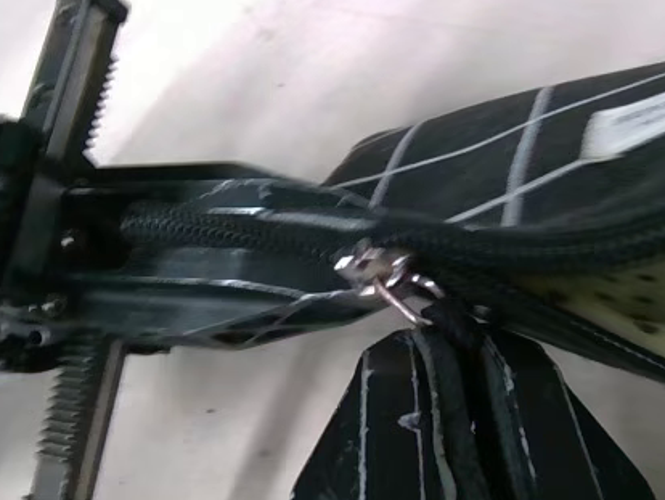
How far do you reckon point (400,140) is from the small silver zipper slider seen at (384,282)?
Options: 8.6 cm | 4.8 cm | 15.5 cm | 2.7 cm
8.6 cm

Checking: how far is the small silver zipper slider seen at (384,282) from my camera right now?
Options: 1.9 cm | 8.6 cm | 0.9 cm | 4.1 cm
8.6 cm

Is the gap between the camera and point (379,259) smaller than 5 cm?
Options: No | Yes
No

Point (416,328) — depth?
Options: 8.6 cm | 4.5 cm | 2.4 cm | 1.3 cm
8.6 cm

